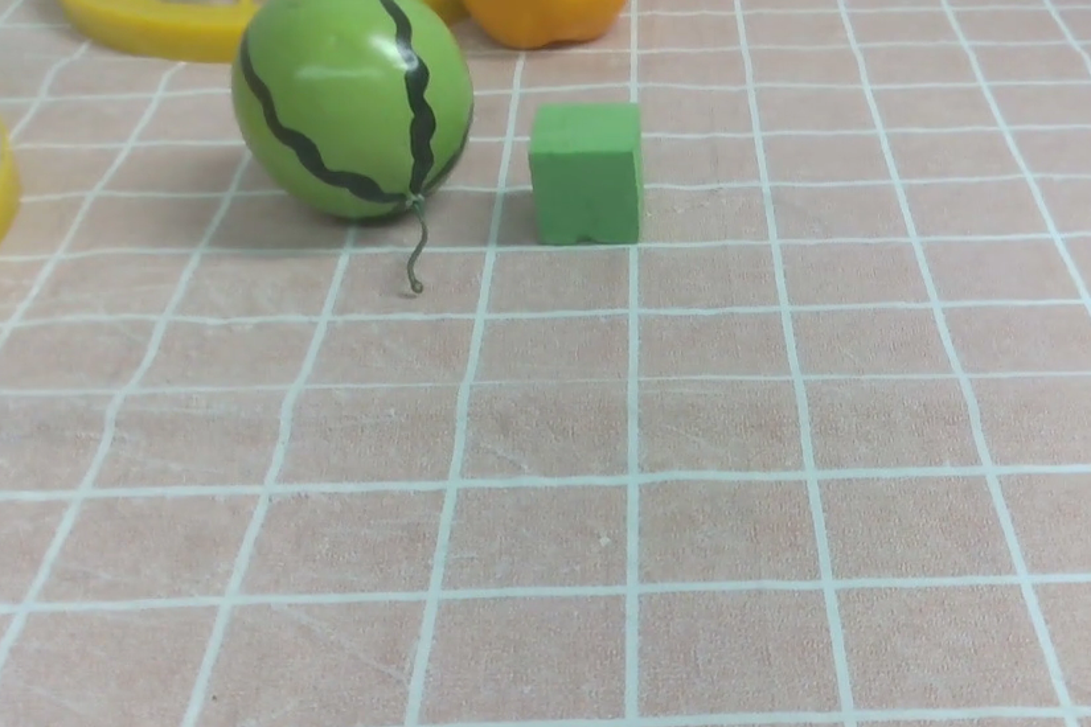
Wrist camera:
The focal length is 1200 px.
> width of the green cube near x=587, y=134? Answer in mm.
approx. 36 millimeters
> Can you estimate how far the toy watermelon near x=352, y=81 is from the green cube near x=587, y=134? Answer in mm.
approx. 76 millimeters
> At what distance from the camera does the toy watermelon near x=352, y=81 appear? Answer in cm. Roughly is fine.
approx. 38 centimeters
